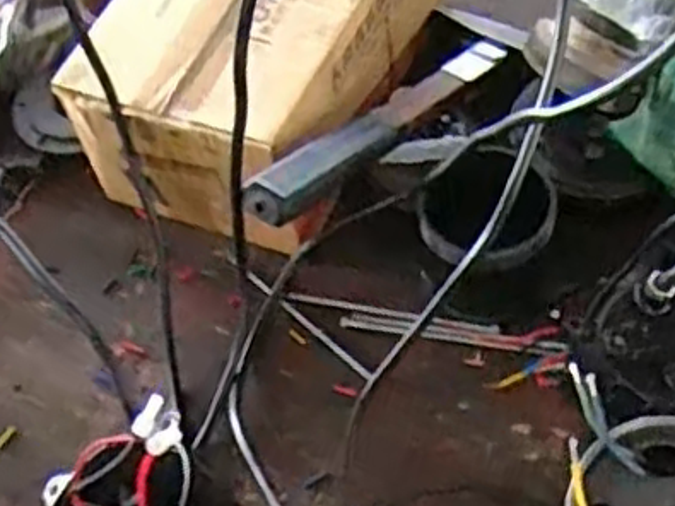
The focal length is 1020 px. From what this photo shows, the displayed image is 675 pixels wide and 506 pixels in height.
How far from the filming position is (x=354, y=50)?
0.730 m

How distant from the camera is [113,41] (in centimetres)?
73.2

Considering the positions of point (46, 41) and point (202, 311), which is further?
point (46, 41)

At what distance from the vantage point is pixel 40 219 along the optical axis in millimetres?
850

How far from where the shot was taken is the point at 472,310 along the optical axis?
0.762 metres

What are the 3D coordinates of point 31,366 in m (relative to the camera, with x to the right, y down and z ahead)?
(-0.218, 0.081, 0.739)

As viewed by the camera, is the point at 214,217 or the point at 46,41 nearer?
the point at 214,217

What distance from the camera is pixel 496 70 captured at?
31.29 inches

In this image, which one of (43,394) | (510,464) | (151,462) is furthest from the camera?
(43,394)

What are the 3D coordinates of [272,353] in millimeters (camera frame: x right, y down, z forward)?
(-46, 71, 723)

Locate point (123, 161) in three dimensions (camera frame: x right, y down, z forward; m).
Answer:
(-0.149, -0.064, 0.717)

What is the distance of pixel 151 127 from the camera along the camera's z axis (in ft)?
2.272

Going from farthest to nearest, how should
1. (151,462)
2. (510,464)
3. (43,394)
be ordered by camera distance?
(43,394) → (510,464) → (151,462)

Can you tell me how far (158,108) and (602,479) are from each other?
15.30 inches

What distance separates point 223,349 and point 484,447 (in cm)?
20.2

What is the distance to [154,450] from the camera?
0.491m

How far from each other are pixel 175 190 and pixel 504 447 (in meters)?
0.295

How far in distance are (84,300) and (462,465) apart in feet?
1.018

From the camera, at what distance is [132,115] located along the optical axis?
693mm

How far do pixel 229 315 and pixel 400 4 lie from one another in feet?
0.893

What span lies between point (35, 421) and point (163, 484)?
237 millimetres

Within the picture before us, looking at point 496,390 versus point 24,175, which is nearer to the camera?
point 496,390

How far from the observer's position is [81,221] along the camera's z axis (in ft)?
2.857
